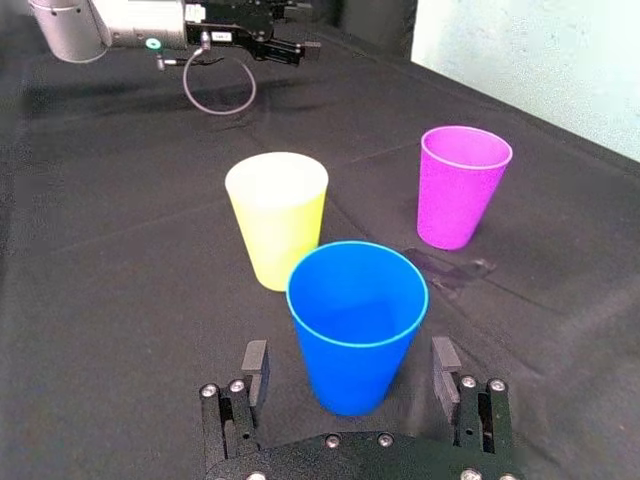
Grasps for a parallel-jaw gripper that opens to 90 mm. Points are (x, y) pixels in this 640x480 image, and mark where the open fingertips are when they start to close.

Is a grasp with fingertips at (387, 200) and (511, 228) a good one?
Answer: No

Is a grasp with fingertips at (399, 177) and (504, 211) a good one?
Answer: Yes

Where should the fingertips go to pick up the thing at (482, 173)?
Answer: [[402, 168], [514, 191]]

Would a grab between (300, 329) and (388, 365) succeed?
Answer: No

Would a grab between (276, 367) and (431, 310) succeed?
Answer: Yes

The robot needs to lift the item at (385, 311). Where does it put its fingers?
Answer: [[269, 316], [438, 336]]

